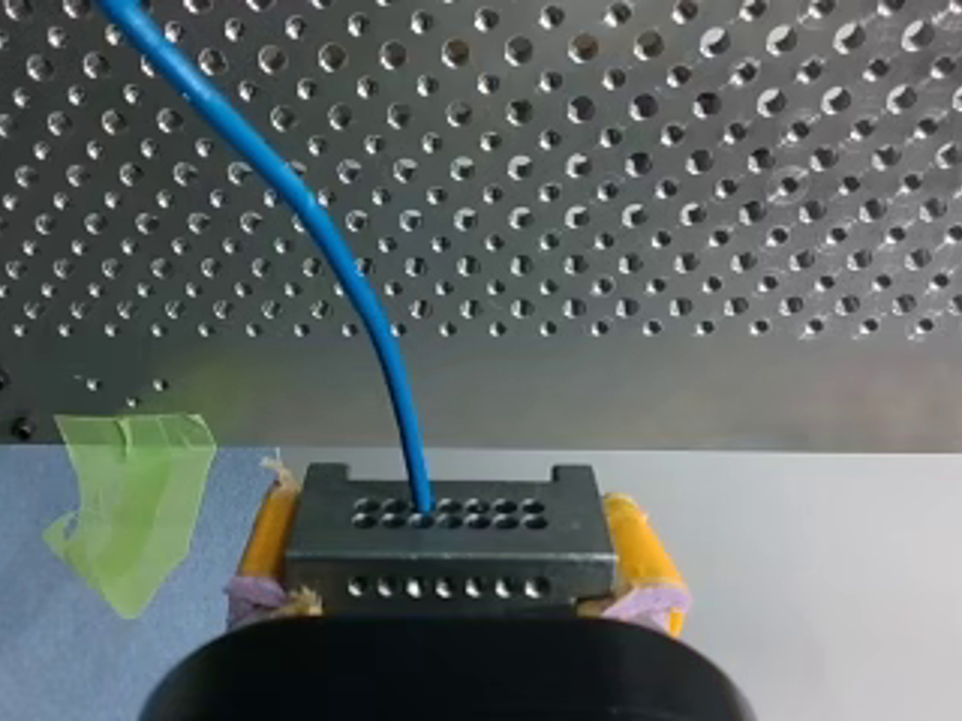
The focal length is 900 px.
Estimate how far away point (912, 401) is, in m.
0.368
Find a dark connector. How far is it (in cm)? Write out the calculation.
Pixel: (449, 536)
Endpoints: (287, 537), (612, 541)
Apparent size = √((612 - 287)² + (541 - 537)²) = 325 px
Real size ≈ 4.1 cm
Depth = focal length · real size / apparent size = 900 · 4.1 / 325 = 11.4 cm
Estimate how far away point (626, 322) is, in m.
0.354
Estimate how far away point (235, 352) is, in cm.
38.1
